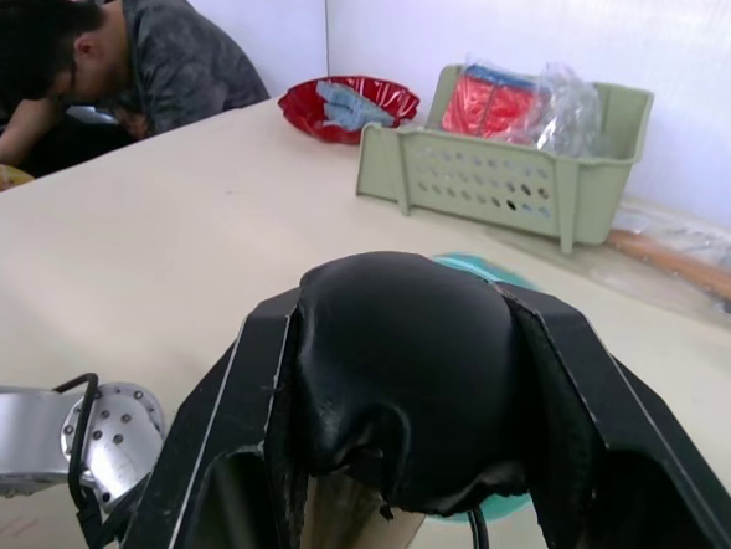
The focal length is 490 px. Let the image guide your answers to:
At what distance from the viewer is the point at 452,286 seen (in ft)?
0.246

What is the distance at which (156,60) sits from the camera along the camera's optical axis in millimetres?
925

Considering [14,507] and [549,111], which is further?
[549,111]

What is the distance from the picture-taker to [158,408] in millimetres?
310

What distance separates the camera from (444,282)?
7.6 centimetres

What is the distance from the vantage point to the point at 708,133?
2.020 feet

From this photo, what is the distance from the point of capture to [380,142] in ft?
1.915

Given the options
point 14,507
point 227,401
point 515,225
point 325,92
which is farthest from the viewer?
point 325,92

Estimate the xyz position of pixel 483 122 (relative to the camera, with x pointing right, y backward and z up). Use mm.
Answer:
(164, -670, 212)

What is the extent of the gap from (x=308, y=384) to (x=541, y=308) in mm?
37

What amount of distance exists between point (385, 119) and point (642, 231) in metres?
0.384

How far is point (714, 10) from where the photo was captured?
0.566 meters

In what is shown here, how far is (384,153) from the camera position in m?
0.592

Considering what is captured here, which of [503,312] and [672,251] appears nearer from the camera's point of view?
[503,312]

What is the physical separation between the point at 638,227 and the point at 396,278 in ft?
1.898

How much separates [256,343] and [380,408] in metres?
0.020

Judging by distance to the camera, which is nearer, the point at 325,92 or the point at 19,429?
the point at 19,429

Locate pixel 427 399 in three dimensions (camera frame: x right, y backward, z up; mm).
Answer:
(8, -63, -16)

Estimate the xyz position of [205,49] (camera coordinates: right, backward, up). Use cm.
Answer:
(-33.2, -97.9, 46.8)

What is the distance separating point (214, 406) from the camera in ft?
0.196

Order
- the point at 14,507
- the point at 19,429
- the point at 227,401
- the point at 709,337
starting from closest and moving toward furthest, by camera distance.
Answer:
the point at 227,401
the point at 19,429
the point at 14,507
the point at 709,337

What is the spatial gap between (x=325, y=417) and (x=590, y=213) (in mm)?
519

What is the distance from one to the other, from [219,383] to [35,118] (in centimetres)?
138.9
